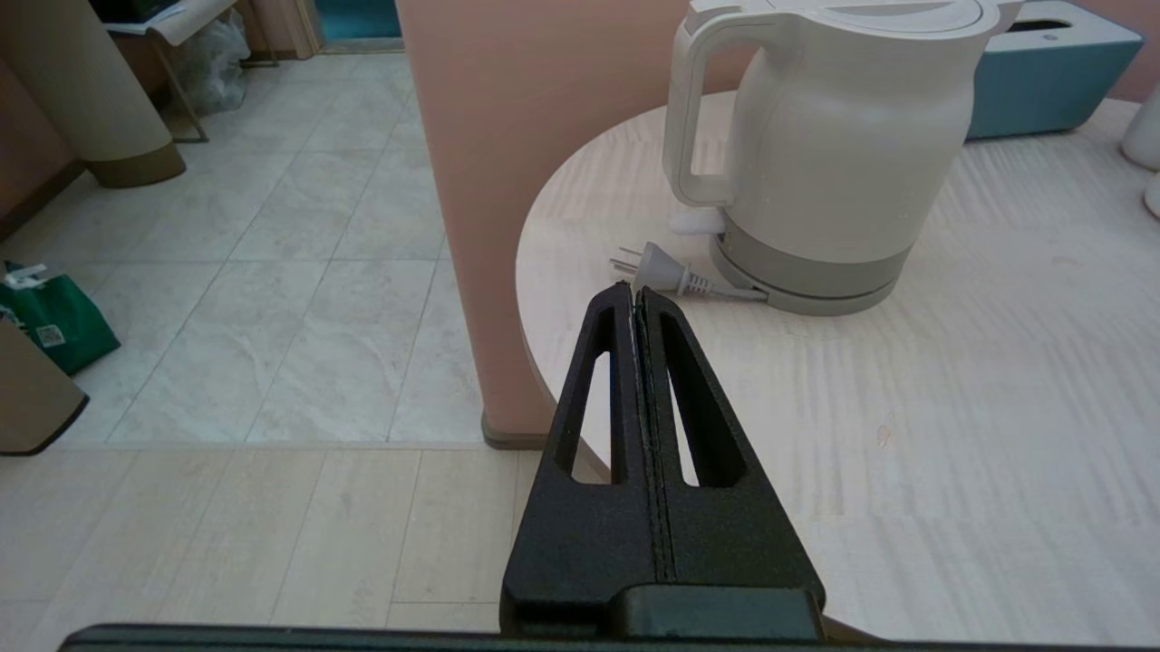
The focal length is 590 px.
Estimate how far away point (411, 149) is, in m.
2.043
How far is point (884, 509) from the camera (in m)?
0.316
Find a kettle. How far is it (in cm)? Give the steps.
Position in the image: (834, 154)
Edge pixels: (665, 117), (951, 163)
Apparent size = sqrt((951 - 665)**2 + (163 - 117)**2) = 290 px
Real size ~ 17.6 cm
Distance from the camera = focal length * real size / apparent size = 590 * 17.6 / 290 = 35.8 cm
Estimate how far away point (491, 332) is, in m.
1.004
